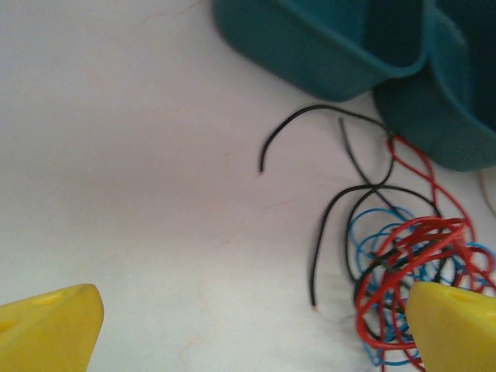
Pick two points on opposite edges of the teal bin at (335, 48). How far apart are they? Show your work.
Actual span: about 13.7 cm
Opposite edges: (238, 50), (425, 50)
Apparent span = 425 - 238 = 187 px
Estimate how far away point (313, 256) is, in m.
0.210
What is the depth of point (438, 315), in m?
0.079
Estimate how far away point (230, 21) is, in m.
0.205
